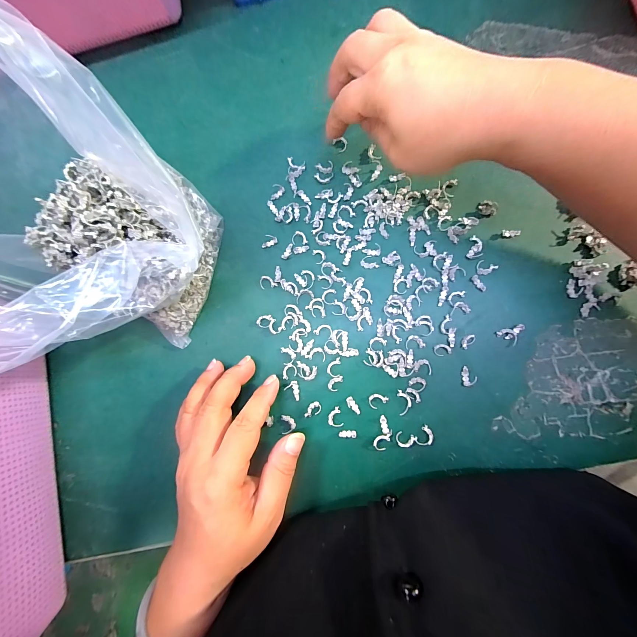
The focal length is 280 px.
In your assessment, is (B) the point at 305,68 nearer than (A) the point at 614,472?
Yes

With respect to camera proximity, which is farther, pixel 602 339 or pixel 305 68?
pixel 305 68

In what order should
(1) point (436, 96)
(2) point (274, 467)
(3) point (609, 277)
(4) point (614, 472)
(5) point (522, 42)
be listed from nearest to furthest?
(1) point (436, 96) < (2) point (274, 467) < (3) point (609, 277) < (5) point (522, 42) < (4) point (614, 472)

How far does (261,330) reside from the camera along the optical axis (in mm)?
236

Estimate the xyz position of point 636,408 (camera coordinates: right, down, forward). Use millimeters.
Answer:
(228, 65, 201)

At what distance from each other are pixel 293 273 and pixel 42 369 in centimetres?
23.2

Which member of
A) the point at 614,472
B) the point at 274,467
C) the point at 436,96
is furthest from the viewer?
the point at 614,472

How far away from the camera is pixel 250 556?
0.596ft

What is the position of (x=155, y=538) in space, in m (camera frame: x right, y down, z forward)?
(-0.133, 0.179, 0.228)

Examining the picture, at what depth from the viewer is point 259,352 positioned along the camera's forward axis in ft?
0.772

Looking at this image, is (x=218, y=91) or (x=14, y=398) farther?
(x=218, y=91)

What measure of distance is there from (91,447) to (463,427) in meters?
0.306

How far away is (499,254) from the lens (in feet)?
0.730

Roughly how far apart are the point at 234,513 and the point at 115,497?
0.440 ft

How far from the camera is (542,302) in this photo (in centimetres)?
21.5

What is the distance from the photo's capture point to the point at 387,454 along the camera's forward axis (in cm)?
21.4

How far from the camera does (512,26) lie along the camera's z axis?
0.243 m

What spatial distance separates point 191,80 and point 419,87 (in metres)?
0.244

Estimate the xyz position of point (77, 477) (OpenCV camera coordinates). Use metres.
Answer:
(-0.205, 0.135, 0.238)

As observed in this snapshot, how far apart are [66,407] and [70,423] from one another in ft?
0.047

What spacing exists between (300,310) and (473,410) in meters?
0.155

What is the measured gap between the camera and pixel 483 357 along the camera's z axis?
0.215 m

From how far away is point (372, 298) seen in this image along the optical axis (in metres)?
0.229
